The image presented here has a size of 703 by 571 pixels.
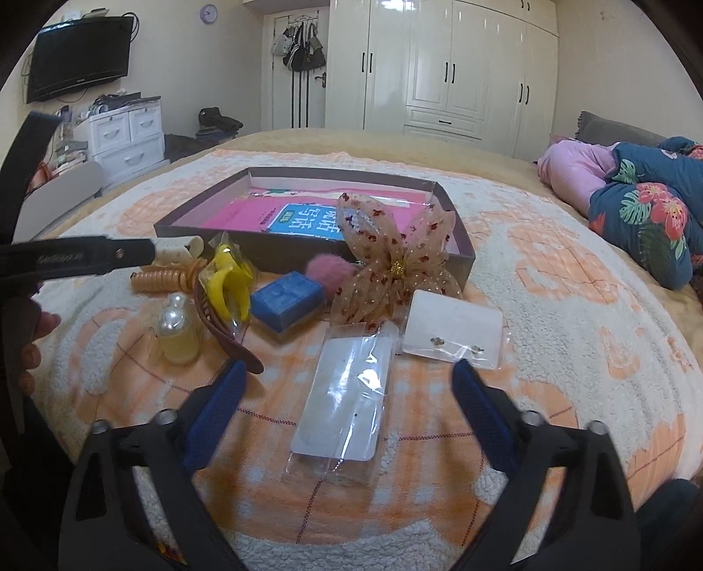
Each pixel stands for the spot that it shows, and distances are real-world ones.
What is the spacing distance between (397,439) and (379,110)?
2.803 meters

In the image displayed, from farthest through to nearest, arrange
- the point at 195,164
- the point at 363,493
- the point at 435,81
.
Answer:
the point at 435,81 > the point at 195,164 > the point at 363,493

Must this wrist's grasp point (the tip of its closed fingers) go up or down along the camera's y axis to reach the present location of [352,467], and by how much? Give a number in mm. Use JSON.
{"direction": "down", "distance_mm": 40}

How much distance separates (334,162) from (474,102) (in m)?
2.408

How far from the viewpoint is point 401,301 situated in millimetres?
173

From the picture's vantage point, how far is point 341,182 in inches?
15.34

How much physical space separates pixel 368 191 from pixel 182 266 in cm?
29.0

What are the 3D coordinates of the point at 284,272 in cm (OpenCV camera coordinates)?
(-5.4, -1.4, 22.4)

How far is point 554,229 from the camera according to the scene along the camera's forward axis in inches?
14.29

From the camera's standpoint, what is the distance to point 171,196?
0.395 m

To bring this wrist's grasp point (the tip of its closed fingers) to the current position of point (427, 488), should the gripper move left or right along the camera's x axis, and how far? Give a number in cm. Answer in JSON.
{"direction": "right", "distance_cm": 3.4}

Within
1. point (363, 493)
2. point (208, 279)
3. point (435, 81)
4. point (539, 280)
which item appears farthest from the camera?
point (435, 81)

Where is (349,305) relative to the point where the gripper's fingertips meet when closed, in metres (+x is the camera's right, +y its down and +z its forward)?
(-0.001, -0.026, 0.035)

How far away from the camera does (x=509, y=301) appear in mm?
204

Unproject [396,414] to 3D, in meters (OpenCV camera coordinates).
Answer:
(0.024, 0.064, 0.125)

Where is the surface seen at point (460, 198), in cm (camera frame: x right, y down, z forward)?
(19.0, -15.3, 41.4)

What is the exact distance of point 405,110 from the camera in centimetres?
217.2

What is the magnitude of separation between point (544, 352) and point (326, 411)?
0.159 meters

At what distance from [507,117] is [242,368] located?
118.17 inches

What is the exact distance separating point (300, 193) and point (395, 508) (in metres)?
0.399

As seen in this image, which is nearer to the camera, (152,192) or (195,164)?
(152,192)

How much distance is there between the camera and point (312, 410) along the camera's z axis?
0.115 metres

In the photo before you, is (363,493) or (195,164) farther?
(195,164)

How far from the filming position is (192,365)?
0.140 m

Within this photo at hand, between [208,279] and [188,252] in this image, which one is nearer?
[208,279]

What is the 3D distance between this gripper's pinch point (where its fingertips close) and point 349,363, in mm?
4

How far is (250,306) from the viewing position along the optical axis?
0.175m
